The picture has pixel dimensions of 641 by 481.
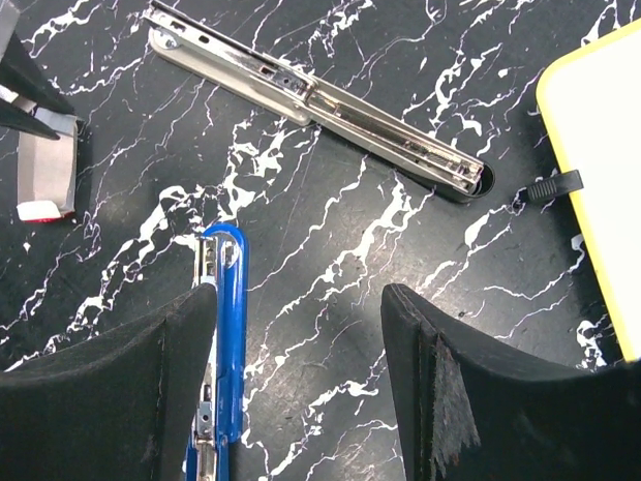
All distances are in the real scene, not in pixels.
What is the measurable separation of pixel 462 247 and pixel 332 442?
163mm

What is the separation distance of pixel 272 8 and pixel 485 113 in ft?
0.617

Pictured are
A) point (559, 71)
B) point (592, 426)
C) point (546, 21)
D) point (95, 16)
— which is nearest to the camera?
point (592, 426)

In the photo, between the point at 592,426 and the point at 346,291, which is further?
the point at 346,291

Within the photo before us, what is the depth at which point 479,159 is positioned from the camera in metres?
0.270

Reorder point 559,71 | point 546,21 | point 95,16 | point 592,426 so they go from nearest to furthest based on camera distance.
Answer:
1. point 592,426
2. point 559,71
3. point 546,21
4. point 95,16

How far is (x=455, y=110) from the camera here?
0.994ft

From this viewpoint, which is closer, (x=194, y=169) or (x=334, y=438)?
(x=334, y=438)

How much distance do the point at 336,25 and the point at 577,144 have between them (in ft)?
0.646

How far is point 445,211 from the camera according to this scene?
293 mm

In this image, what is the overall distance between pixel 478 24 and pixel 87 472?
1.171 ft

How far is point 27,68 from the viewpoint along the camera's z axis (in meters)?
0.215

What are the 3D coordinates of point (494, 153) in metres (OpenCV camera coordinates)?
(0.127, -0.063, 0.296)

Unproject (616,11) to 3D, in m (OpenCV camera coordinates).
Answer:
(0.222, -0.171, 0.303)

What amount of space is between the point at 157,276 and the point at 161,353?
0.747ft

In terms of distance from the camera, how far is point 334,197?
0.302m

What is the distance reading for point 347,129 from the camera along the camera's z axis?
28.8cm

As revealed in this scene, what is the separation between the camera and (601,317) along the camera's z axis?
27.3 cm

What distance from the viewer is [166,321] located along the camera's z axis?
101 millimetres

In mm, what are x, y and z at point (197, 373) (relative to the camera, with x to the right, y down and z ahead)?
(-38, 41, 124)

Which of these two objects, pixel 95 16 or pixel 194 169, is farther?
pixel 95 16

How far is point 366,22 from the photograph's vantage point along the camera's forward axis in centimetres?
31.9

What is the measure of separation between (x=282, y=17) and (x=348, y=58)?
6.6 centimetres
